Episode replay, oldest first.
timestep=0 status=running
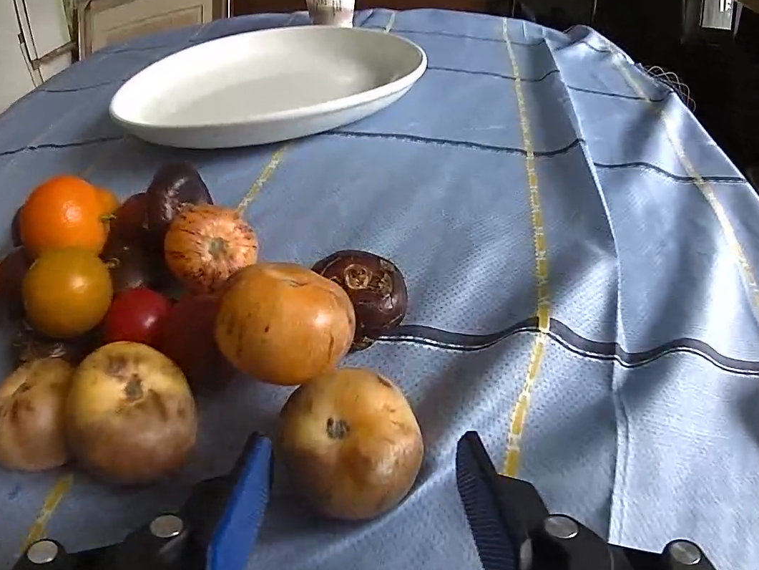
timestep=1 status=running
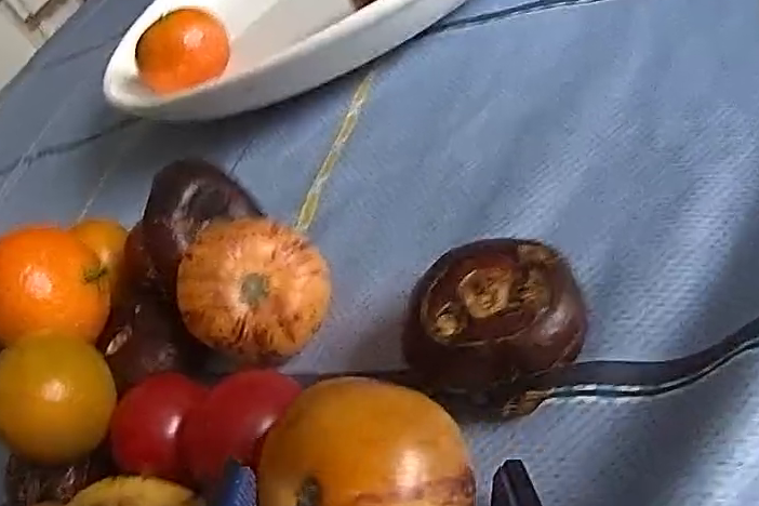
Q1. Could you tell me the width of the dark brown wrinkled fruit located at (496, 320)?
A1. 1.6in.

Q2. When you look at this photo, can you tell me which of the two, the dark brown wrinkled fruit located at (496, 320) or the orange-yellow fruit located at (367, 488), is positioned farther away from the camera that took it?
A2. The dark brown wrinkled fruit.

